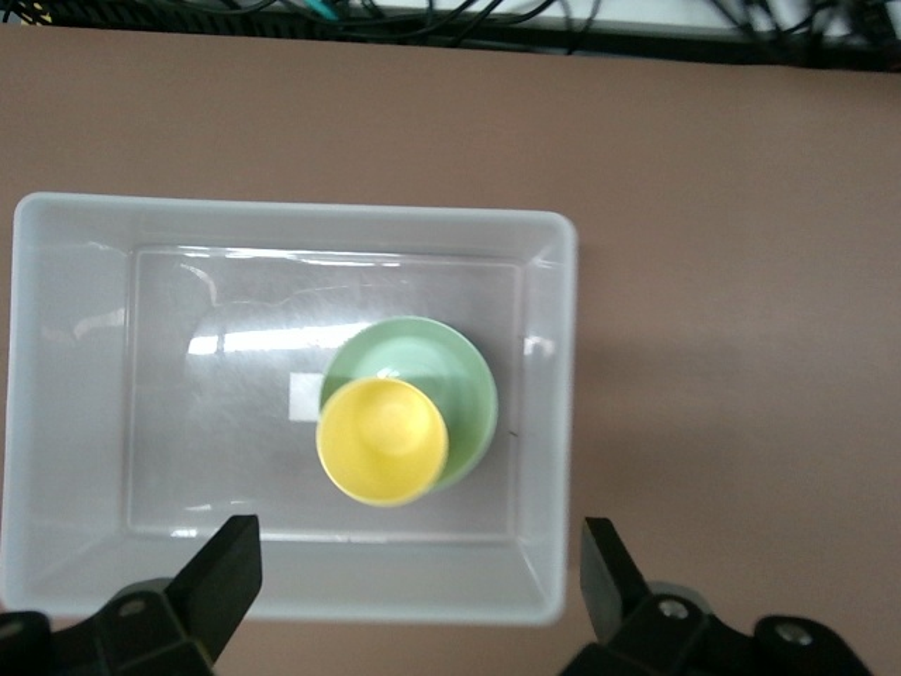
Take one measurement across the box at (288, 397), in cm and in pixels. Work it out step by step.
Actual size ~ 23.7 cm
Endpoints: (280, 617), (296, 204)
Size in pixels = sqrt((296 - 280)**2 + (617 - 204)**2) = 413 px
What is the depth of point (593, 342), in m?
0.421
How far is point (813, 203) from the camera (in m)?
0.432
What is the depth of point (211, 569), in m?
0.122
